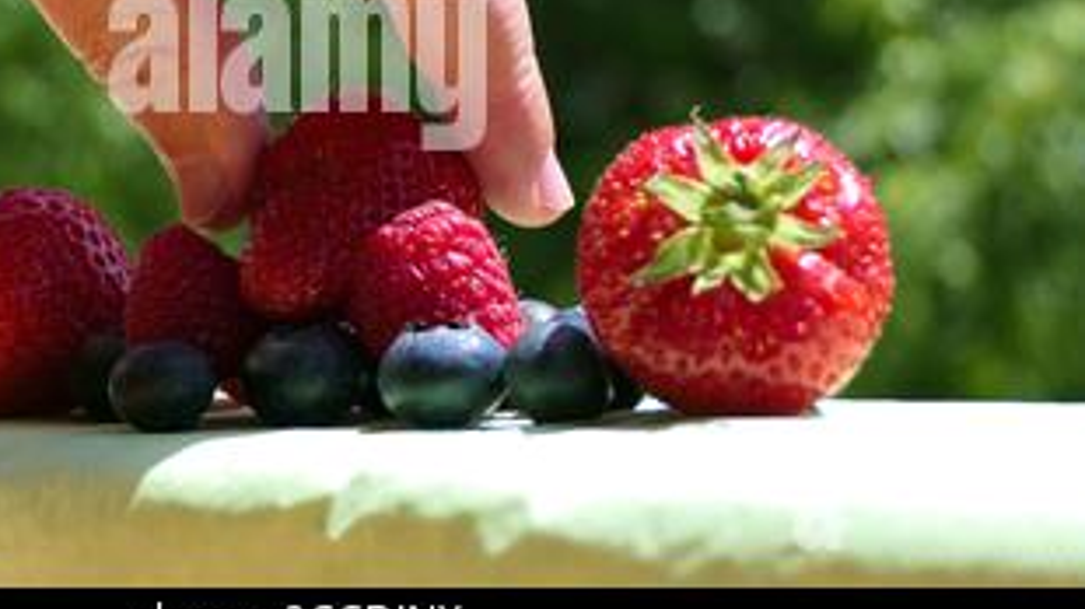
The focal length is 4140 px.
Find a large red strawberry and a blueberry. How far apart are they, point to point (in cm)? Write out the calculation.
Large red strawberry: at (736, 267), depth ≈ 53.4 cm
Blueberry: at (442, 376), depth ≈ 52.8 cm
Difference across the image ≈ 4.0 cm
Depth difference = 53.4 − 52.8 = 0.6 cm
Total distance = √(difference across the image² + depth difference²) = √(4.0² + 0.6²) = 4.0 cm
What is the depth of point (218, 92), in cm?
55.9
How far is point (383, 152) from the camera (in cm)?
57.2
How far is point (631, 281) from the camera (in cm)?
53.9
